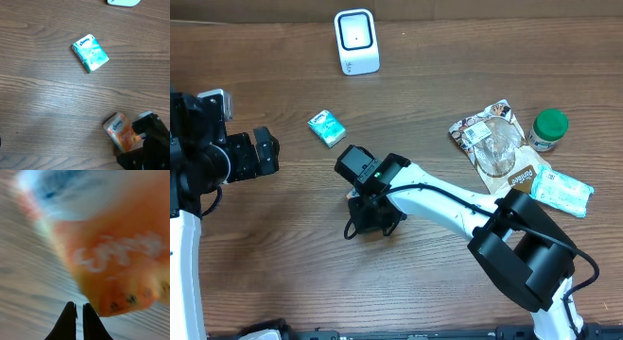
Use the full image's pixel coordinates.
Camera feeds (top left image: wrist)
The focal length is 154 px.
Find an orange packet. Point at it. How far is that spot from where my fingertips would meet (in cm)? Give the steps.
Where the fingertips would meet: pixel (69, 139), depth: about 9.5 cm
Orange packet: pixel (122, 134), depth: about 32.8 cm
Forward = object depth - fingertip depth = 32.8 - 9.5 = 23.3 cm
Right of the fingertips: about 11.1 cm
Down from the fingertips: about 7.2 cm
Total distance = sqrt(forward^2 + right^2 + down^2) = sqrt(23.3^2 + 11.1^2 + 7.2^2) = 26.8 cm
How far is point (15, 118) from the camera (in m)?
0.313
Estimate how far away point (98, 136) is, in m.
0.347
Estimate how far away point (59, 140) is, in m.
0.328
